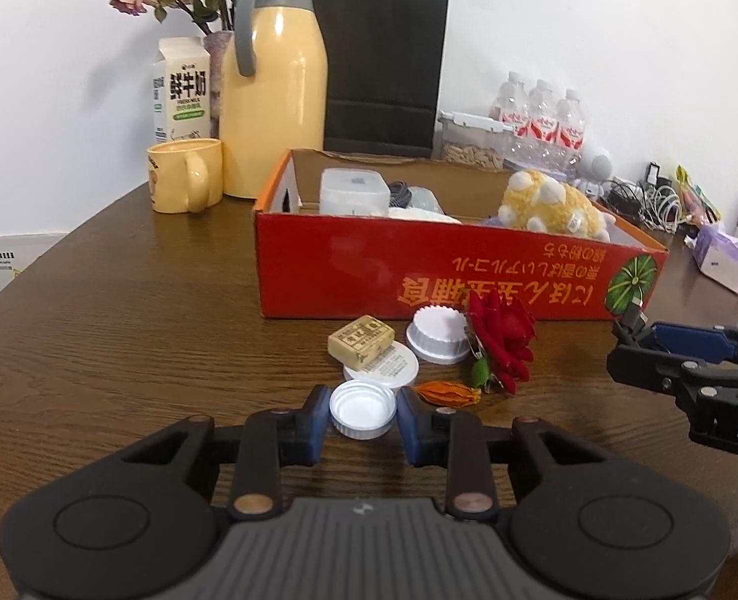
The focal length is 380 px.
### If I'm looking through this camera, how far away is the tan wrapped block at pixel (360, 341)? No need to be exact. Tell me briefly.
It's about 19 cm away.

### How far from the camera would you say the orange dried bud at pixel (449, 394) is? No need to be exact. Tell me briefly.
18 cm from the camera.

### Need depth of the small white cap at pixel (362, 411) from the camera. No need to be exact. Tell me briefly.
15 cm or so.

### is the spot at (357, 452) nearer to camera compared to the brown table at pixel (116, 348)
yes

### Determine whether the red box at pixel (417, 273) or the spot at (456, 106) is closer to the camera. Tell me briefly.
Looks like the red box at pixel (417, 273).

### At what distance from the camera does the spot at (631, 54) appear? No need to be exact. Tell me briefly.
53 cm.

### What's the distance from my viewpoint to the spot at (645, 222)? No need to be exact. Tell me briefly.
That's 64 cm.

